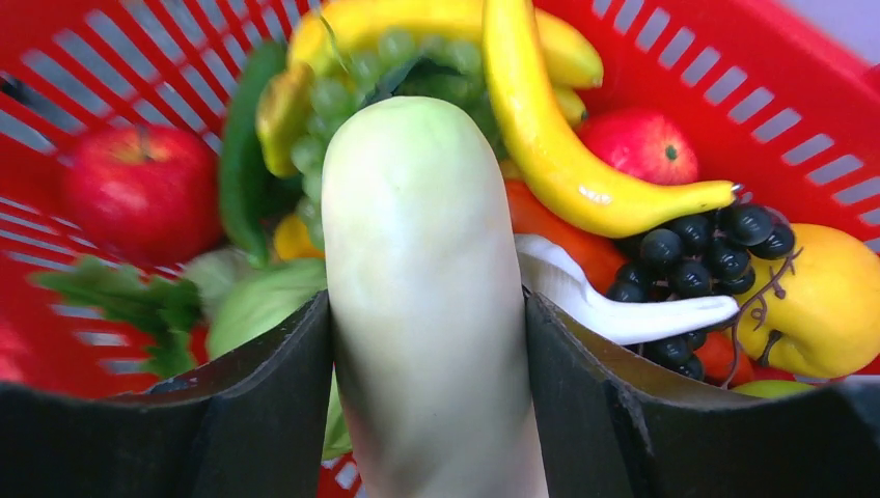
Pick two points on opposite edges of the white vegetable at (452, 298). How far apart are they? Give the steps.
Physical size ≈ 5.6 cm
Edges: (332, 313), (521, 290)
Apparent size = √((521 − 332)² + (313 − 290)²) = 190 px
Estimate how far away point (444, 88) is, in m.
0.21
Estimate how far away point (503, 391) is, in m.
0.12
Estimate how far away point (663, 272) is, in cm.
20.8
